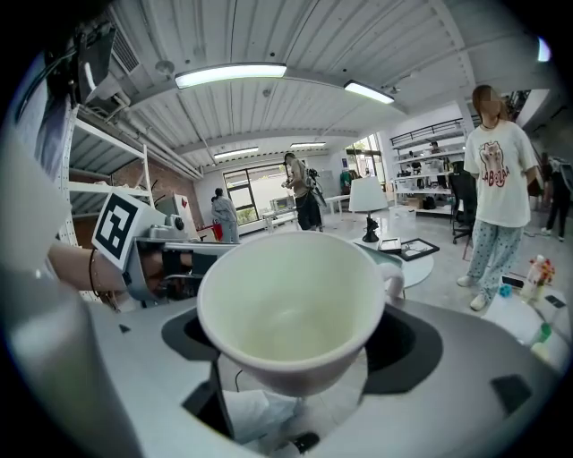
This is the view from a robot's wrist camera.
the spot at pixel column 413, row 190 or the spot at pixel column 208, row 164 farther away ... the spot at pixel column 208, row 164
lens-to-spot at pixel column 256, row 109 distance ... 2.11 m
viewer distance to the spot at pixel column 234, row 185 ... 4.68 m
